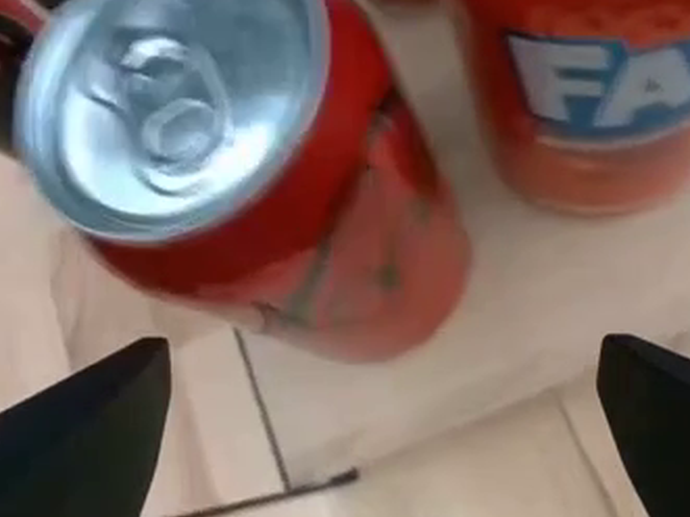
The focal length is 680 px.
### Ignoring left-right and up-down, how far ahead of the fingers along the gripper's pointing direction is the orange Fanta can at (626, 34) in cm?
About 1.4 centimetres

### What's the hand-relative offset to the red can at (230, 157) in cm?
Left by 2.4 centimetres, up by 3.4 centimetres and back by 0.2 centimetres

### So is the orange Fanta can at (626, 34) left of the fingers, or right of them?
Right

### Looking through the gripper camera, what's the vertical distance between the gripper's aim line and the orange Fanta can at (626, 34) in cm?
Up by 5.0 centimetres

